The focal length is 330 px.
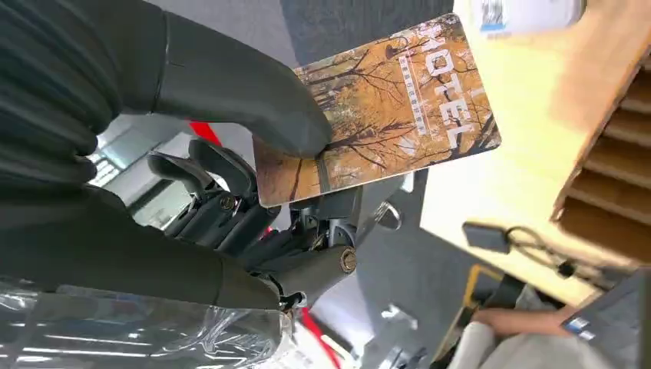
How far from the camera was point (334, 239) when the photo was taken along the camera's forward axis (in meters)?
0.144

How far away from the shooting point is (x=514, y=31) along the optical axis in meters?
0.303

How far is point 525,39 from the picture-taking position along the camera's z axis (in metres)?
0.314

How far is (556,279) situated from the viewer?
0.534 meters
